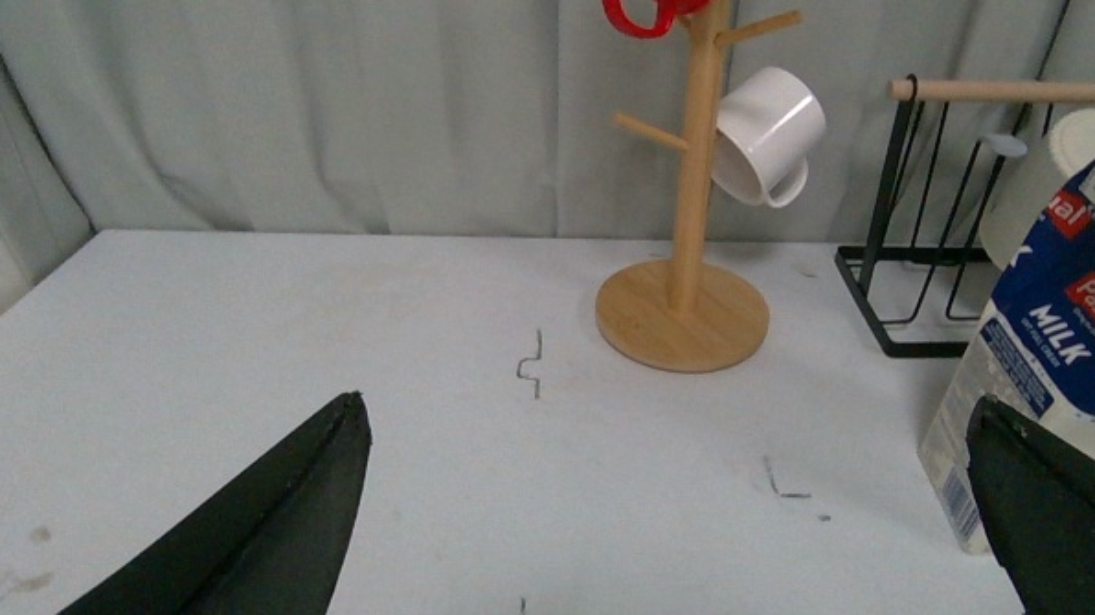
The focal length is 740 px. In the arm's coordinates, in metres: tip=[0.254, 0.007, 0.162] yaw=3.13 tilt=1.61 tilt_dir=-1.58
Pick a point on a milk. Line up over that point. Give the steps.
Milk: pixel (1075, 364)
Spot straight below the gripper: below the picture
Gap right in the picture ≈ 0.209 m
Gap up in the picture ≈ 0.176 m
Picture right, in the arm's axes = (cos(yaw), sin(yaw)) = (cos(3.13), sin(3.13)) = (-1.000, 0.012)
Picture up, in the arm's axes = (-sin(yaw), cos(yaw)) = (-0.012, -1.000)
Move = gap right × picture right + gap up × picture up = 0.209 × (-1.000, 0.012) + 0.176 × (-0.012, -1.000) = (-0.211, -0.173) m
Goal = tip + move = (0.254, 0.007) + (-0.211, -0.173) = (0.043, -0.166) m
Distance to move = √((-0.211)² + (-0.173)²) = 0.273 m
Lined up already (within 0.02 m)? 0.273 ≥ 0.02, so no
